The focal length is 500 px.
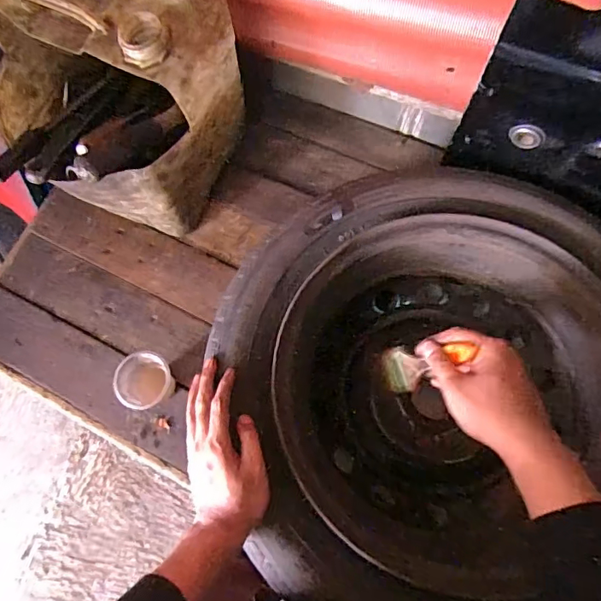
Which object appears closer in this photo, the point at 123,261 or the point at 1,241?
the point at 123,261

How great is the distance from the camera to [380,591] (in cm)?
50.8

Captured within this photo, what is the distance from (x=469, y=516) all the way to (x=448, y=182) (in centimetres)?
38.3

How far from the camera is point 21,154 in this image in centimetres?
59.2

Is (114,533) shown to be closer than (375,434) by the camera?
No

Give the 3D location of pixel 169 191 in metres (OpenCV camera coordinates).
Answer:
(-0.175, -0.145, 0.652)

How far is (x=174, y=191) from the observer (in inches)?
26.02

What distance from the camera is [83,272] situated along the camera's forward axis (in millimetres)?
766

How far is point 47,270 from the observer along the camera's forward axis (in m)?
0.758

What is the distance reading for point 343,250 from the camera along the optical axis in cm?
60.6

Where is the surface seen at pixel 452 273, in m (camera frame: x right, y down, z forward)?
(0.187, -0.035, 0.642)

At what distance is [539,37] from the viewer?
459 millimetres

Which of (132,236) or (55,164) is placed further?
(132,236)

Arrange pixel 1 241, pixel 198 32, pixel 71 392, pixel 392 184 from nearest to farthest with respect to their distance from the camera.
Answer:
pixel 198 32
pixel 392 184
pixel 71 392
pixel 1 241

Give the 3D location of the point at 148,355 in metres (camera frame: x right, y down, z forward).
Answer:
(-0.196, 0.070, 0.639)

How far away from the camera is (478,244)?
0.612m

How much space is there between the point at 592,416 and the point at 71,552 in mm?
1206

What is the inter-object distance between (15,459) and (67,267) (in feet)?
2.997

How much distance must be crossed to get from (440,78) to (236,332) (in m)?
0.418

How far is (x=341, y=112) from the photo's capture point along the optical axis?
2.734 ft

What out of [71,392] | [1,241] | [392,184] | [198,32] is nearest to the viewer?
[198,32]

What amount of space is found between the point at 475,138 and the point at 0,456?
1466 mm

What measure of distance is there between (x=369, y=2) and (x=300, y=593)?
25.30 inches
